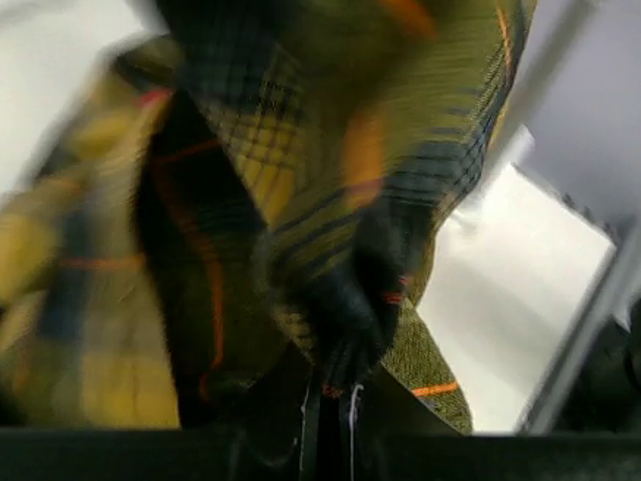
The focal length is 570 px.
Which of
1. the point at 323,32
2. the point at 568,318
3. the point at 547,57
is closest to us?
the point at 323,32

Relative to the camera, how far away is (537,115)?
2.403ft

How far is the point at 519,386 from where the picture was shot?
498 millimetres

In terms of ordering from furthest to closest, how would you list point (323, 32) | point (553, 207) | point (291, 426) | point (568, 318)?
point (553, 207), point (568, 318), point (323, 32), point (291, 426)

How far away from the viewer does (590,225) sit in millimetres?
675

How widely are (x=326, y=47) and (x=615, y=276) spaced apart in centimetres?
61.5

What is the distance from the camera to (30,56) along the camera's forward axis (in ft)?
1.922

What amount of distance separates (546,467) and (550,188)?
2.494ft

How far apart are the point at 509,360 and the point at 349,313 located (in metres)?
0.462

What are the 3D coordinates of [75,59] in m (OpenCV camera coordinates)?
(-0.251, -0.186, 0.601)

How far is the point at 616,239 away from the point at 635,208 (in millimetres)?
63

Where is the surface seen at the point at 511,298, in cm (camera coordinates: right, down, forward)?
(19.1, 5.8, 56.3)

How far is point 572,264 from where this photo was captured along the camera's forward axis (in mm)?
621

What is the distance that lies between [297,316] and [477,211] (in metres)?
0.521

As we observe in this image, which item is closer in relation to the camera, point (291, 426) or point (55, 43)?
point (291, 426)

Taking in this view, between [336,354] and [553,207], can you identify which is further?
[553,207]

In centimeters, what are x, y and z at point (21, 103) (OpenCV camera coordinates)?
(-27.8, -12.7, 54.4)

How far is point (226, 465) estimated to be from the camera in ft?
0.109

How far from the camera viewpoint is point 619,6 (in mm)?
614

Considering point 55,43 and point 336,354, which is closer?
point 336,354

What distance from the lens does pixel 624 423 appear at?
1.516ft

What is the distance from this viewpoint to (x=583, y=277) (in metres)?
0.611

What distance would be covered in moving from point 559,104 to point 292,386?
27.95 inches
